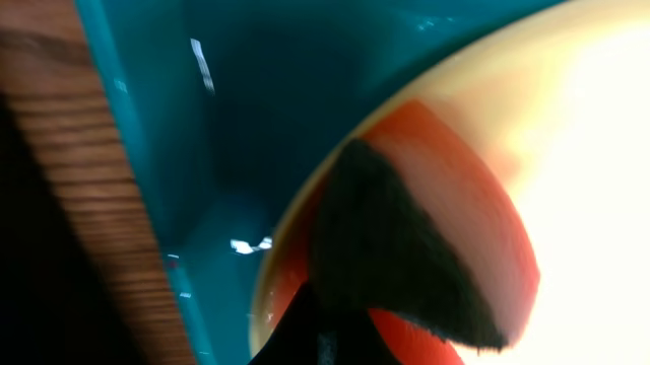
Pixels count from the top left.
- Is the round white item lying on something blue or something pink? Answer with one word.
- Blue
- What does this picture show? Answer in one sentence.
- A blurry close-up shows an orange-red and dark green object on a round white plate, which rests on a blue tray or mat on a brown wooden surface.
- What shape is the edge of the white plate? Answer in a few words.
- Curved, like a circle
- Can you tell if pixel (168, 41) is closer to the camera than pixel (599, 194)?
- Yes
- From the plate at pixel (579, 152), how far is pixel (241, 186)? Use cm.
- Roughly 9.4 centimetres in a straight line.
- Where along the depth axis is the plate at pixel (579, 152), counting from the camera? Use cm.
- Maybe 8.9 centimetres.
